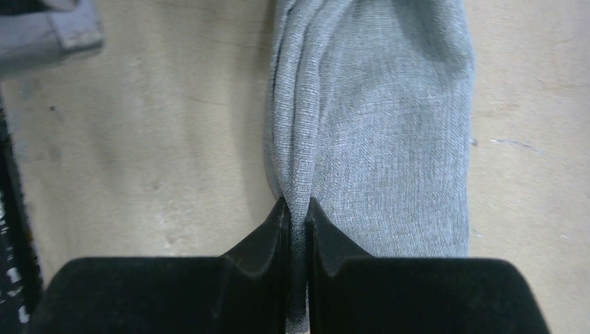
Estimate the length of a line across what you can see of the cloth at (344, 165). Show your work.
Real span ≈ 10.8 cm
Opposite edges: (266, 165), (467, 165)
Apparent span = 467 - 266 = 201 px
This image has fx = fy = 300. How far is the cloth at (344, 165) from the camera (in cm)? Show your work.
Depth = focal length * real span / apparent span = 300 * 10.8 / 201 = 16.1 cm
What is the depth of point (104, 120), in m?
0.152
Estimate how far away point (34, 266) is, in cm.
15.2
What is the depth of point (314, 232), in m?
0.097
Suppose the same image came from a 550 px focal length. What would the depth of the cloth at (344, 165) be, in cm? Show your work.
Depth = focal length * real span / apparent span = 550 * 10.8 / 201 = 29.6 cm
